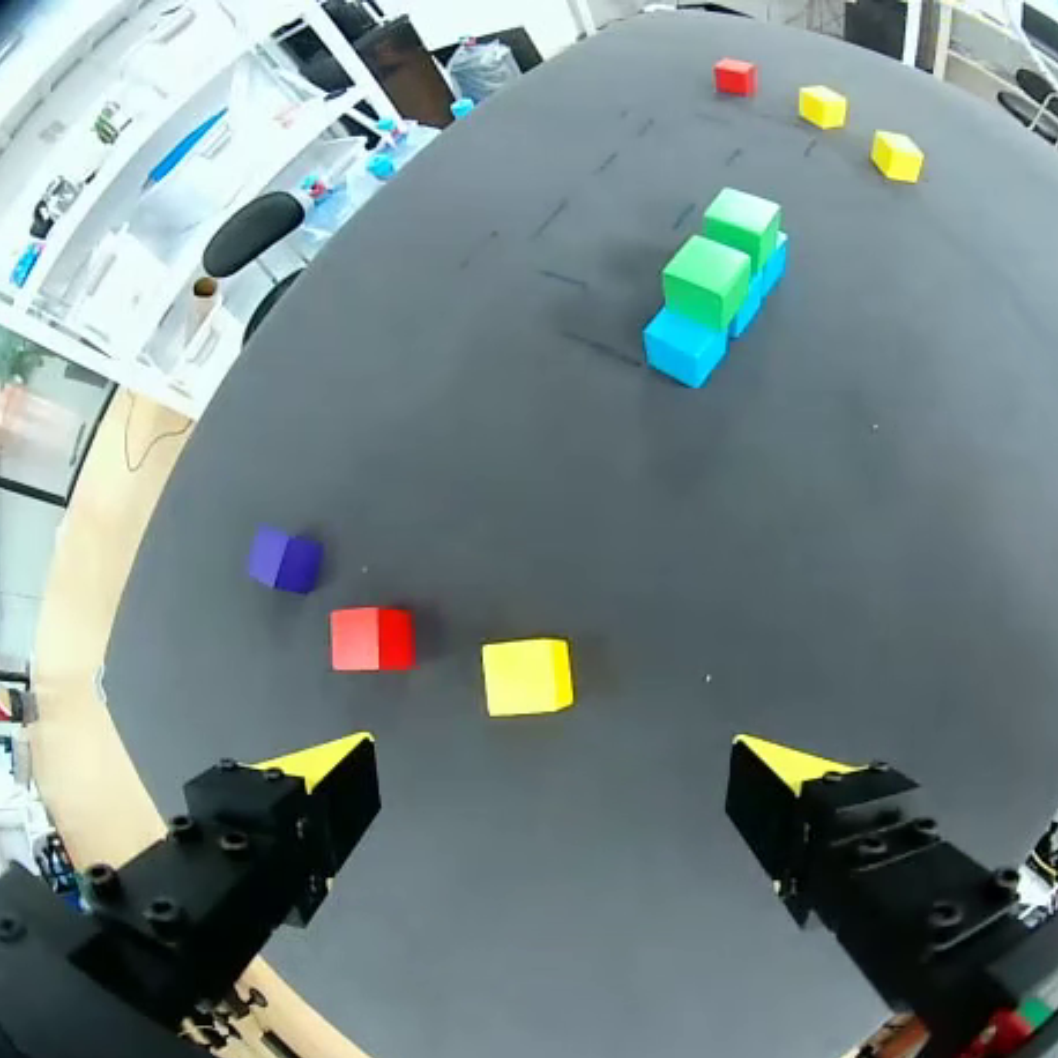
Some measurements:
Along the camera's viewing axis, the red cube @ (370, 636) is 8.5 inches out.
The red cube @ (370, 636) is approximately 1.2 inches in width.
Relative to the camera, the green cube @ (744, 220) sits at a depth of 6.7 inches.
